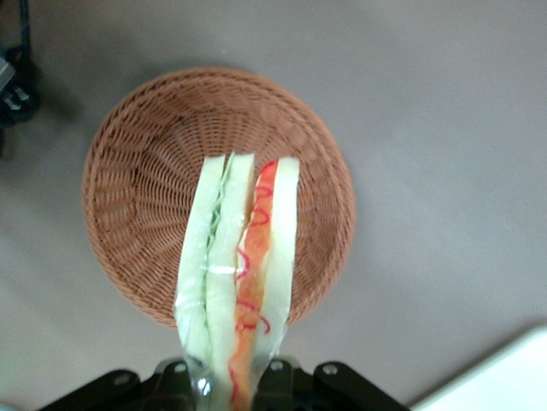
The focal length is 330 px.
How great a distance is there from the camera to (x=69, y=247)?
43.3 centimetres

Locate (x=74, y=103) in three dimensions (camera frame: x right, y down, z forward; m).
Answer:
(-0.236, -0.125, 0.386)

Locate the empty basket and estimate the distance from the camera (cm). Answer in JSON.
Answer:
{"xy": [138, 187], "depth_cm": 39.1}

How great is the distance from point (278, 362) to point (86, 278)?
1.381 ft

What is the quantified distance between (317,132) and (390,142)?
0.10 metres

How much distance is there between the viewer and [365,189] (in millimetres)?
375

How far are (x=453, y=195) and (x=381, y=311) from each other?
0.16 meters

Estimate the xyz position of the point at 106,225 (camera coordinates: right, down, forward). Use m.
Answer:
(-0.192, 0.018, 0.374)

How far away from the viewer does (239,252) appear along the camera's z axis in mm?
126

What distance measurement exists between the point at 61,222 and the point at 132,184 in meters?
0.12

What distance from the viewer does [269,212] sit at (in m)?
0.13

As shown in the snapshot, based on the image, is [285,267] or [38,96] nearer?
[285,267]

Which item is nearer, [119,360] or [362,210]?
[362,210]

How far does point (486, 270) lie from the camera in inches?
15.08

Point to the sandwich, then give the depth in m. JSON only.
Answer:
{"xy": [239, 265], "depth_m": 0.124}

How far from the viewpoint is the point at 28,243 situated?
439 millimetres

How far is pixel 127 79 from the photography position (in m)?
0.37

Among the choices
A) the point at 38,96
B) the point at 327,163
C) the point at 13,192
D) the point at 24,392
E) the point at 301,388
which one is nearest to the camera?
the point at 301,388

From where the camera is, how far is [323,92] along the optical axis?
13.97 inches
